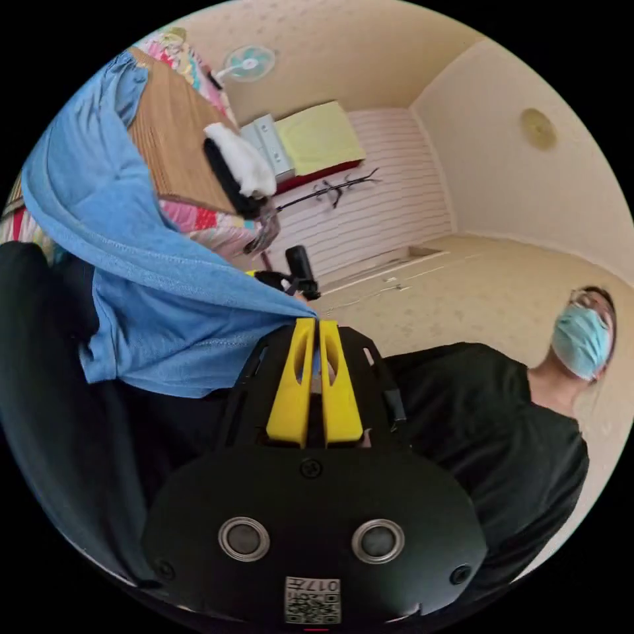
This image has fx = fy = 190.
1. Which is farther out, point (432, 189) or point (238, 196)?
point (432, 189)
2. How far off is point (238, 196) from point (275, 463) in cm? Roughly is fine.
77
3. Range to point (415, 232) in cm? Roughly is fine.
222
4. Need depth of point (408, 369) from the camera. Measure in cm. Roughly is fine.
28
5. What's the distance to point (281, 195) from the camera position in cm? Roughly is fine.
193
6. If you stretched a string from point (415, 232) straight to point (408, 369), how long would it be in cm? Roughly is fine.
263
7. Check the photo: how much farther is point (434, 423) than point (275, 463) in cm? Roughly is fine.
13
